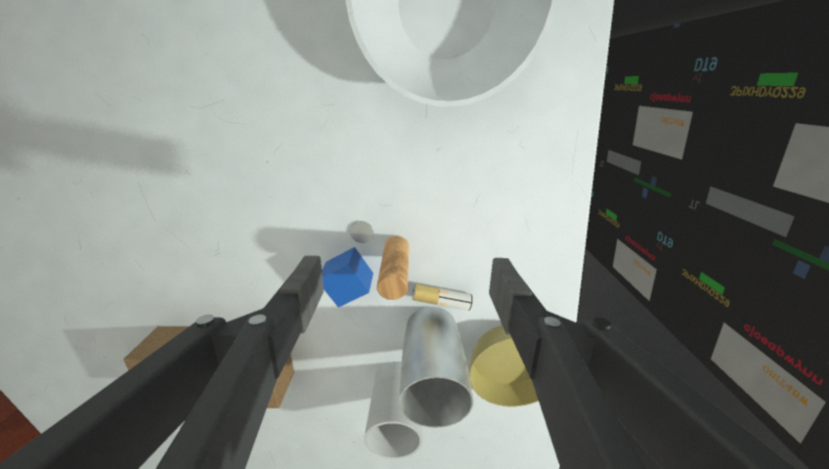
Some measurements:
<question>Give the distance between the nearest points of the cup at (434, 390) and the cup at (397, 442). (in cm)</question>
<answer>2.3 cm</answer>
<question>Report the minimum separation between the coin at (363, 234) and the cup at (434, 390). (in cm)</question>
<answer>7.9 cm</answer>
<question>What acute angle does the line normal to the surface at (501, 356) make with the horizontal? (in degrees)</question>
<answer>90°</answer>
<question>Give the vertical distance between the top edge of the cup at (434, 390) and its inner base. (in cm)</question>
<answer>7.5 cm</answer>
